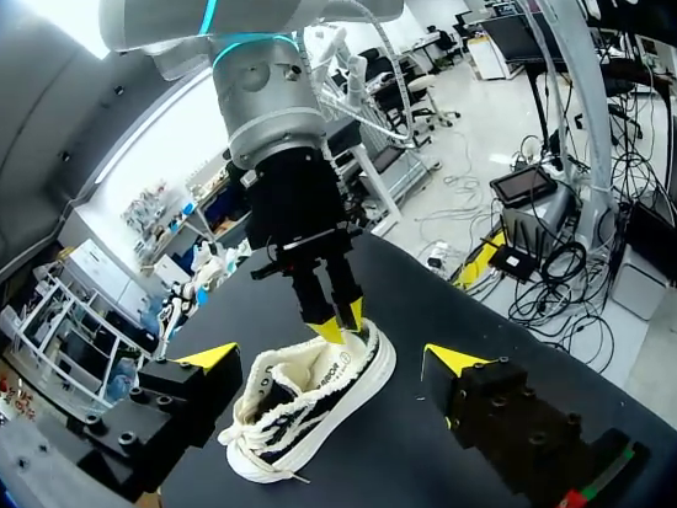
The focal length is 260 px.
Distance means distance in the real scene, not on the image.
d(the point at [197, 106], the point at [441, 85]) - 4.11 m.
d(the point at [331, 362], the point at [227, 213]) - 4.15 m.
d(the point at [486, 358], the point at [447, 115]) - 3.01 m.
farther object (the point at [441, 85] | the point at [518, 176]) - The point at [441, 85].
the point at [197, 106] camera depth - 3.44 m.
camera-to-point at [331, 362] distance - 0.28 m.
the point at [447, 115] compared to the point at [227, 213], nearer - The point at [447, 115].
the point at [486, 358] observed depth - 0.21 m.
